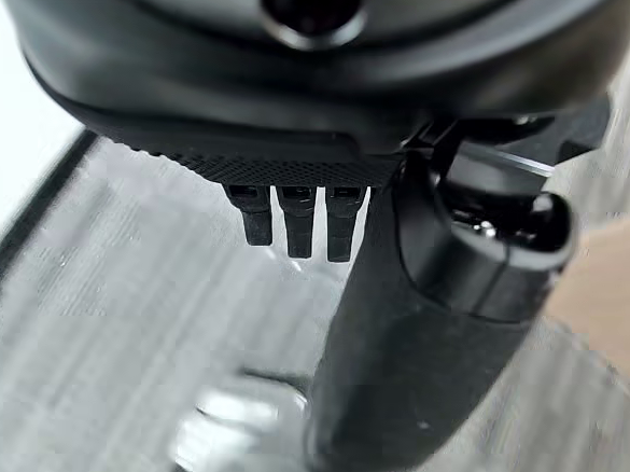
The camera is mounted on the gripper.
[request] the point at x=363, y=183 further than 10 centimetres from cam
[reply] no
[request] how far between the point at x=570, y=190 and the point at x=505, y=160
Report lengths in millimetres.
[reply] around 776 millimetres
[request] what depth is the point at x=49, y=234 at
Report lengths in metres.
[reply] around 0.594 metres
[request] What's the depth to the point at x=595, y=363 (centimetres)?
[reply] around 53.4 centimetres
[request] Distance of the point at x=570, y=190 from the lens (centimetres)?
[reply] around 64.9 centimetres
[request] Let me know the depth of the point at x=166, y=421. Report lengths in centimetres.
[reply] around 52.3 centimetres
